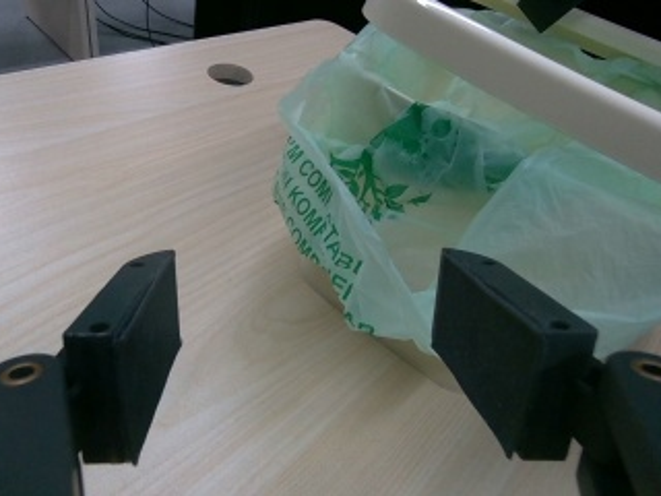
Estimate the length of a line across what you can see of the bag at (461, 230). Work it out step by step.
Physical size ~ 15.1 cm
Endpoints: (290, 138), (647, 329)
Size in pixels = sqrt((647 - 290)**2 + (329 - 138)**2) = 405 px
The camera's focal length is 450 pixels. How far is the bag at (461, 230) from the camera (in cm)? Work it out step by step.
Depth = focal length * physical size / size in pixels = 450 * 15.1 / 405 = 16.8 cm
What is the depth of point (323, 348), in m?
0.27
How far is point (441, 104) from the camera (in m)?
0.25
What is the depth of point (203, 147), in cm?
38.3
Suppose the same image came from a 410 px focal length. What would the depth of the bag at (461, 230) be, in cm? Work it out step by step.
Depth = focal length * physical size / size in pixels = 410 * 15.1 / 405 = 15.3 cm
